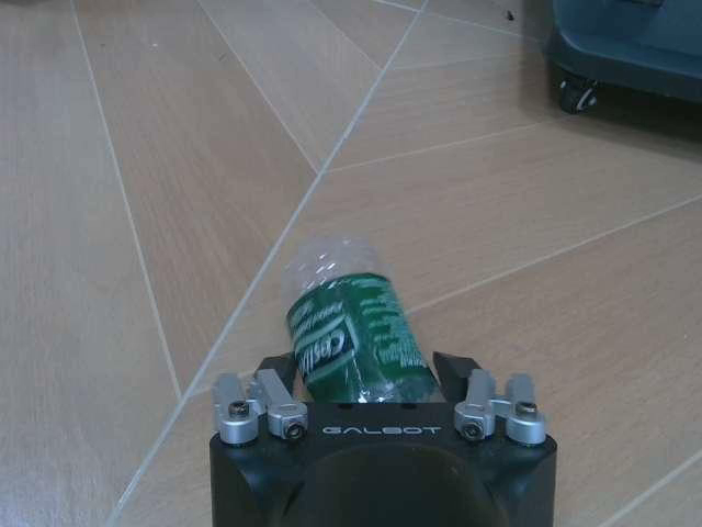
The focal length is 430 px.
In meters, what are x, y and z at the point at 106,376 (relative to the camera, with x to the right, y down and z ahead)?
(-0.122, 0.056, 0.218)

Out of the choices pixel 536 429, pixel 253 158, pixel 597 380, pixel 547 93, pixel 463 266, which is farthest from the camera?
pixel 547 93

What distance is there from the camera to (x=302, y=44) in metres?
0.48

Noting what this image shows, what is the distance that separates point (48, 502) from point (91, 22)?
1.558 feet

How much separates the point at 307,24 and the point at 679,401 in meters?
0.52

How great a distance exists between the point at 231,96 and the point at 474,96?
0.804 feet

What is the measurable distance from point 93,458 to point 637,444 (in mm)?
271

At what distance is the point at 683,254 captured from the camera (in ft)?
1.06

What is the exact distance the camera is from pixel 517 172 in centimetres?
36.7

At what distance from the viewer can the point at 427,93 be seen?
17.29 inches

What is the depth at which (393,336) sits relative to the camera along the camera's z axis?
0.19 m

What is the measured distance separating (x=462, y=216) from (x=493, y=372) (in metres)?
0.13

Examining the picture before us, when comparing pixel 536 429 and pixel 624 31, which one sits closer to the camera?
pixel 536 429

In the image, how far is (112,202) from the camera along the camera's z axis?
296 mm

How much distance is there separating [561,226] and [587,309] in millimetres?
77

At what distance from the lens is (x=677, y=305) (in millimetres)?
289

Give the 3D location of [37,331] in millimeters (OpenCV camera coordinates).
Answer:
(-166, 34, 231)

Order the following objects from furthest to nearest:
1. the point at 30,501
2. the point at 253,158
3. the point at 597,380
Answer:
the point at 253,158, the point at 597,380, the point at 30,501

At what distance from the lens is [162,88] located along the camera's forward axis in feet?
1.29

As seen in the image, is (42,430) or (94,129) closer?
(42,430)

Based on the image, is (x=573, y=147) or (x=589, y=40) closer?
(x=589, y=40)

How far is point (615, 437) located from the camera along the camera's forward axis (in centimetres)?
22.6

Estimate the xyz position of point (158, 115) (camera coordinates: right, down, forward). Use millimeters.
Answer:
(-160, -130, 366)
